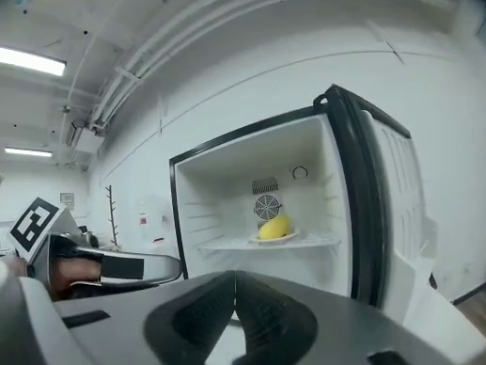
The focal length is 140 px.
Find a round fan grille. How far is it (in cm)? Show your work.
Location: (266, 205)
Edge pixels: (258, 216), (275, 198)
Apparent size = sqrt((275 - 258)**2 + (216 - 198)**2) = 25 px
True size ~ 7.9 cm
Distance = focal length * true size / apparent size = 140 * 7.9 / 25 = 44.2 cm
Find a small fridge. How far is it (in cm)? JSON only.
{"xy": [336, 165], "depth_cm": 20.4}
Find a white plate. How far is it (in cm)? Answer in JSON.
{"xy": [269, 242], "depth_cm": 29.4}
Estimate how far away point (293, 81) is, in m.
0.82
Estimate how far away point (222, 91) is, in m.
1.08
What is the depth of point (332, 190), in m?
0.25
